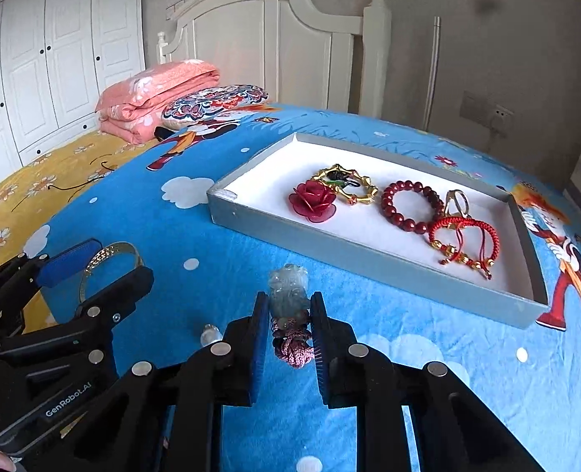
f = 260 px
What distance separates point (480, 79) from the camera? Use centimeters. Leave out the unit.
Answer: 50.2
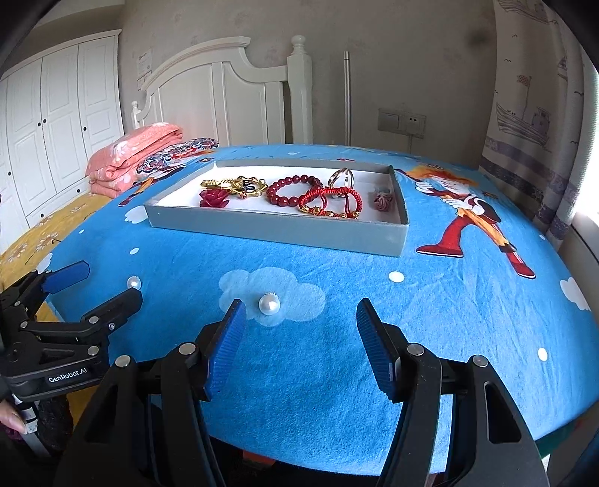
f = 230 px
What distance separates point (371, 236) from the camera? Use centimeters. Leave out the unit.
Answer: 18.0
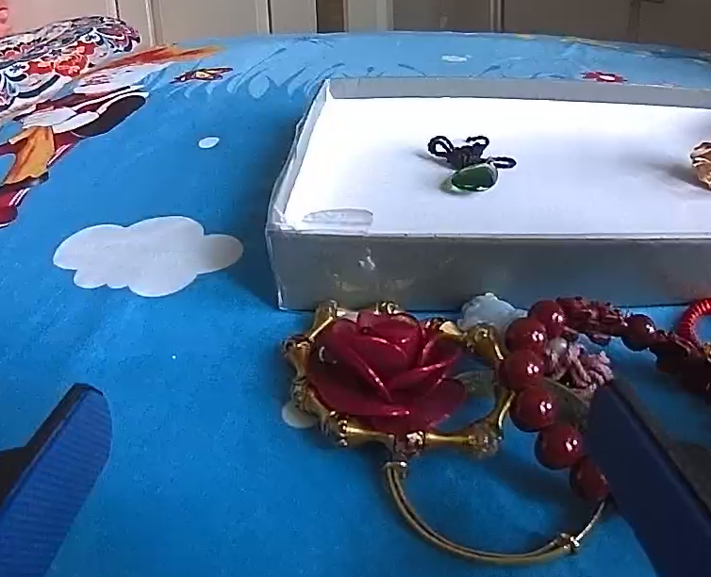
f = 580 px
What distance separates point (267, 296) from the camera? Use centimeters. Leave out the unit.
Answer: 21.3
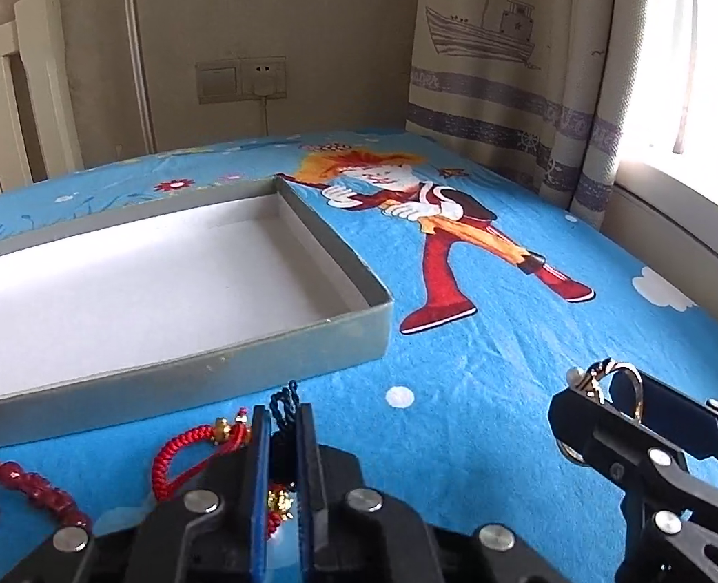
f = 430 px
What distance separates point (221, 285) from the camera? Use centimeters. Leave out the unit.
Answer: 23.6
